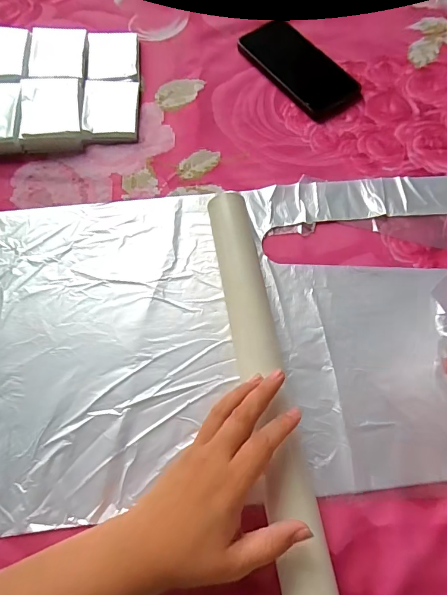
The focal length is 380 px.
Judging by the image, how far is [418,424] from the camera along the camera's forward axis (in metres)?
0.328

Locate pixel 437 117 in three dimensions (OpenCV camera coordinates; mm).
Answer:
(255, -214, 450)

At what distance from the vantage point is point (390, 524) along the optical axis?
0.978 ft

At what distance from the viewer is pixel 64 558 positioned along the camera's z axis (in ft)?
0.744

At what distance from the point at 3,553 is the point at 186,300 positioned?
25.2 cm

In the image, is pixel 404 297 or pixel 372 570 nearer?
pixel 372 570

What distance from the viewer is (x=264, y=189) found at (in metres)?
0.412

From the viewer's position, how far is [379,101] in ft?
1.511

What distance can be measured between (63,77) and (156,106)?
10.9cm

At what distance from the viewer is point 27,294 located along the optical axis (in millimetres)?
372

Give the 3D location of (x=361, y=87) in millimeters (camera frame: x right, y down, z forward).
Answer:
(170, -259, 466)

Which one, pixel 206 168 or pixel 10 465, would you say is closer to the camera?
pixel 10 465

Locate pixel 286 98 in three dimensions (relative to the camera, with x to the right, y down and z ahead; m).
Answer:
(0.077, -0.244, 0.463)

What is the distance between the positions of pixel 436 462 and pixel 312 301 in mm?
170

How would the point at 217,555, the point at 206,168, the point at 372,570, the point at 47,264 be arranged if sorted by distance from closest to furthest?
the point at 217,555 → the point at 372,570 → the point at 47,264 → the point at 206,168

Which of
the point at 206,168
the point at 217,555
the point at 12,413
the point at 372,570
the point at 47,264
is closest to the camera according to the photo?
the point at 217,555

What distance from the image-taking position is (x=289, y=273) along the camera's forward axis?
38.0 cm

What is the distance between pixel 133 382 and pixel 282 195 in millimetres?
246

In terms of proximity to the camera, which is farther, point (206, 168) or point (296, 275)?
point (206, 168)

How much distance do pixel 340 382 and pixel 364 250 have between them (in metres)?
0.141

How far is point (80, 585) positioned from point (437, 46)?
0.668 m

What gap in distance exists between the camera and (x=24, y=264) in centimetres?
38.2

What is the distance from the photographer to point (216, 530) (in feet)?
0.770
